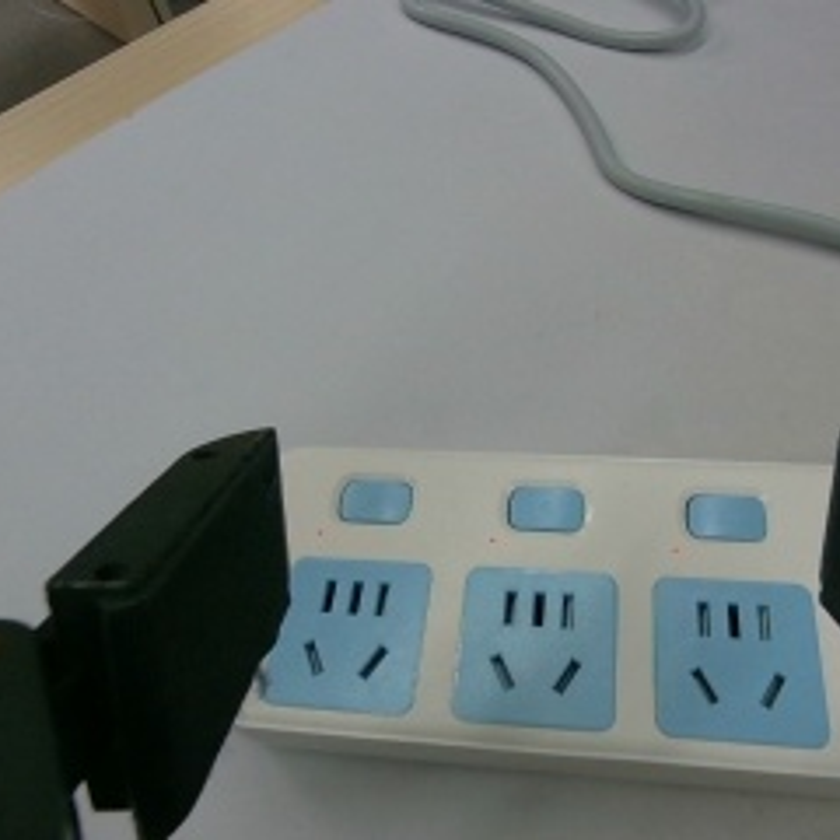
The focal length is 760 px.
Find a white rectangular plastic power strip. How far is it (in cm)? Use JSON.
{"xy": [554, 617], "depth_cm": 17.0}
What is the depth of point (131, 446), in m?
0.24
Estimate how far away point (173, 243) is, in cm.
29.1
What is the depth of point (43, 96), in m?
0.39
